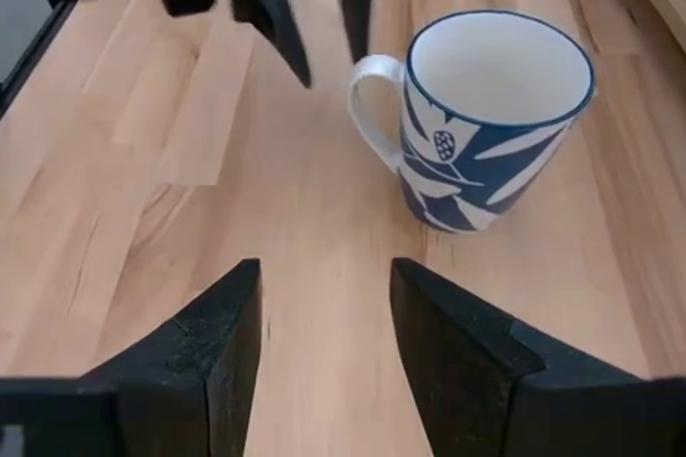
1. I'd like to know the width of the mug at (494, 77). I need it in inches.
4.8
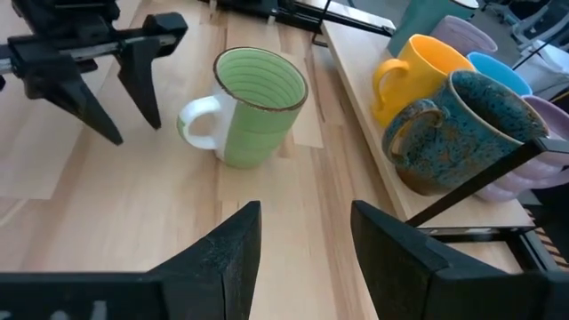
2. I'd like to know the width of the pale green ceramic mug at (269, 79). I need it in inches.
3.1
